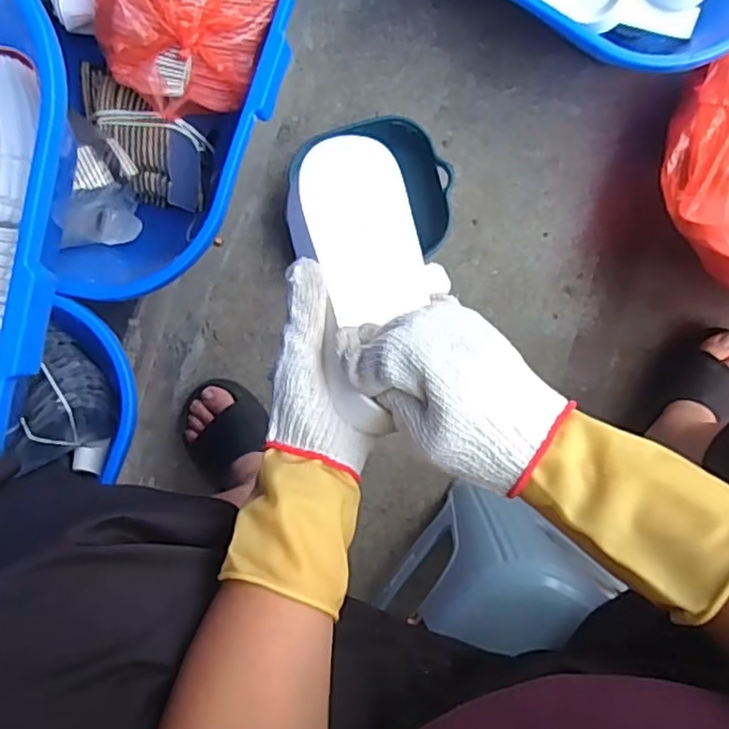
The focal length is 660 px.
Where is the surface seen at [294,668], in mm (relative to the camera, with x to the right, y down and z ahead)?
(-41, 176, 375)

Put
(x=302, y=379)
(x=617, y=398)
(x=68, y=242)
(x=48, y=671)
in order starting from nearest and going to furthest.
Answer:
(x=48, y=671)
(x=302, y=379)
(x=68, y=242)
(x=617, y=398)

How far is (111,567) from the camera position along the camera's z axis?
392 mm

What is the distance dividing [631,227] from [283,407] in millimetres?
605

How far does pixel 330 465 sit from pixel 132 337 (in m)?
0.487

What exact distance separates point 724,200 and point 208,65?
547mm

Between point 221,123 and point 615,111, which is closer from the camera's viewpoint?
point 221,123

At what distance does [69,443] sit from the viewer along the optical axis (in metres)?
0.686

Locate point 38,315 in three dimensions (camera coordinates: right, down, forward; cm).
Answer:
(-24.3, -3.6, 48.2)

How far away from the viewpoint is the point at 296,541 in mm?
406

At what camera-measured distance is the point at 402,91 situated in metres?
0.900

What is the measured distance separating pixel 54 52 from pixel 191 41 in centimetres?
22.9

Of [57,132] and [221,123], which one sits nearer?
[57,132]

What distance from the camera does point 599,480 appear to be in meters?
0.368

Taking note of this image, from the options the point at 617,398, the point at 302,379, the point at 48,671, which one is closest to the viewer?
the point at 48,671

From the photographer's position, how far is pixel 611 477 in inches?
14.40

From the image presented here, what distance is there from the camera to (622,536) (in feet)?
1.169

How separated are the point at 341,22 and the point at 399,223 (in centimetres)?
54.4

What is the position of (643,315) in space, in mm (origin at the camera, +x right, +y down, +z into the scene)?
(356, -62, 855)

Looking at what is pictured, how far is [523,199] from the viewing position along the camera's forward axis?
874mm

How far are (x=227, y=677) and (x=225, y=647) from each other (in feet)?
0.053

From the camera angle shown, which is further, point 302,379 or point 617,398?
point 617,398

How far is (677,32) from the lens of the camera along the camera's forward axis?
782mm
